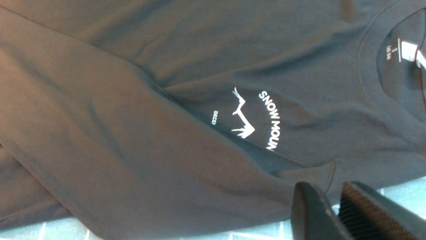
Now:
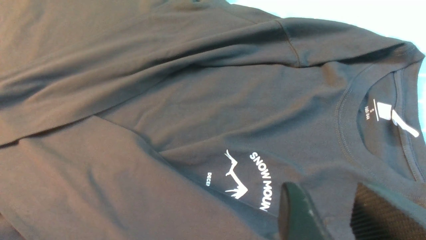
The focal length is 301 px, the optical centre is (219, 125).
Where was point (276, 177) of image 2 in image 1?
[285, 117]
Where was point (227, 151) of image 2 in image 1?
[235, 89]
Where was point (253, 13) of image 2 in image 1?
out of view
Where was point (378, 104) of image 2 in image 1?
[403, 43]
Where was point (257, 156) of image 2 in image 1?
[267, 96]
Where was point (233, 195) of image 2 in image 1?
[239, 134]
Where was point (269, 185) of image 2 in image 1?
[277, 125]
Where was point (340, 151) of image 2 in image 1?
[356, 92]
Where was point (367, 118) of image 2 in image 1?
[388, 58]
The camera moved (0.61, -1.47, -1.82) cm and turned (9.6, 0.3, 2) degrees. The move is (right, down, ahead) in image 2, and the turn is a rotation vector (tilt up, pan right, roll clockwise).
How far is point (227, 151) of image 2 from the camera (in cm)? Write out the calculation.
Match in image 1: (235, 89)
Lens distortion: small
Corrected for the turn = (235, 89) rotated by (-9.6, -0.3, -2) degrees = (233, 139)
Parallax in y = 139 - 151 = -12 px
Pixels from centre = 139 - 125 = 14 px
Depth = (focal length · move down - pixels from centre · move ahead) / parallax = (301 · (-1.47) - 14 · (-1.82)) / (-12) = (-442.47 - (-25.48)) / (-12) = -416.99 / (-12) = 34.7 cm
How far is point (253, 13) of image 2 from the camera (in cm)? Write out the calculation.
Match in image 1: out of view, so can't triangulate
Depth ≈ 45.1 cm
